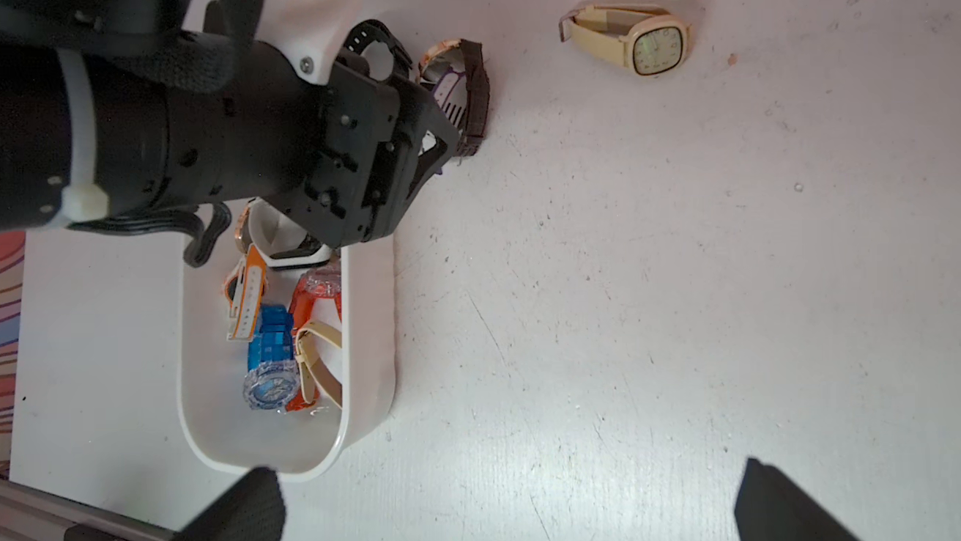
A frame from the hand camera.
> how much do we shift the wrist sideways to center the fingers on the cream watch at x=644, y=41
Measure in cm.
right: 7.0
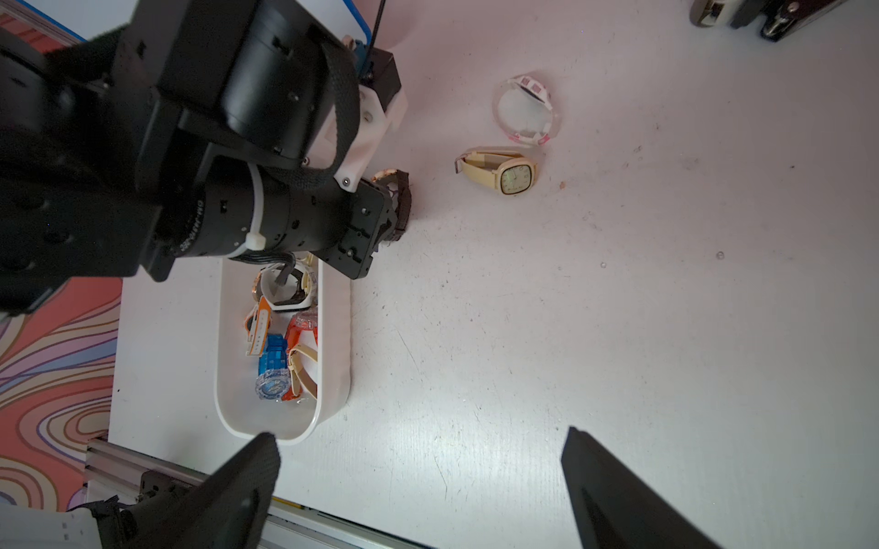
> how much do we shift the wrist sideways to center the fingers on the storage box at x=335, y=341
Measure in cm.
left: 10.3
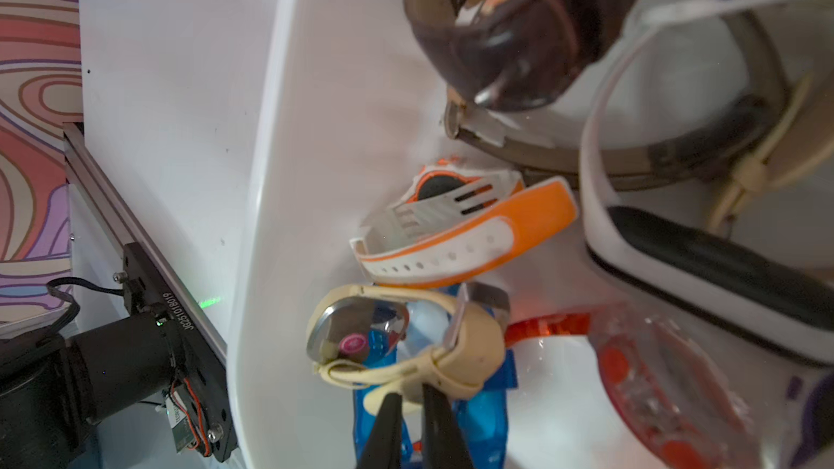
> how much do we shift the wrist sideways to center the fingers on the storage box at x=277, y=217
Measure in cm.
left: 4.7
